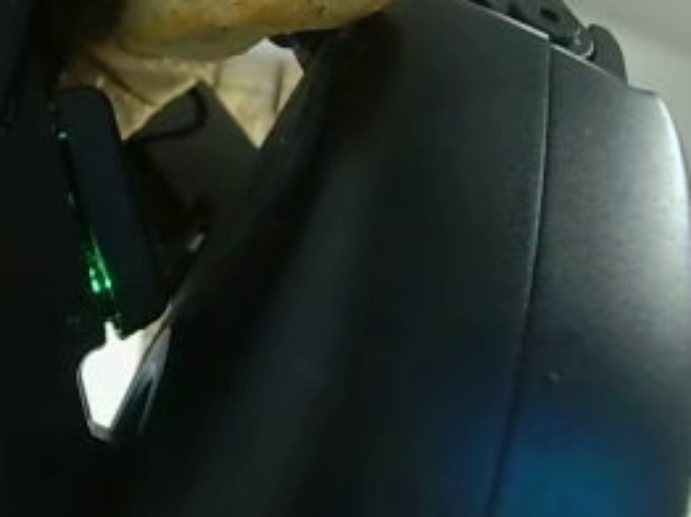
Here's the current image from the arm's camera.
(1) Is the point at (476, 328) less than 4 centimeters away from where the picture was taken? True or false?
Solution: False.
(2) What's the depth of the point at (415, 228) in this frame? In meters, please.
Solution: About 0.065 meters.
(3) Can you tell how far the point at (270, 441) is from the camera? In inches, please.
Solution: About 2.4 inches.
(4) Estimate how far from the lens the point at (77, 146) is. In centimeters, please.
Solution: About 7.8 centimeters.
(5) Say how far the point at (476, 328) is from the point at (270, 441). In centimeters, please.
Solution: About 1.7 centimeters.
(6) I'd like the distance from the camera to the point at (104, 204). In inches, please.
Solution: About 3.1 inches.
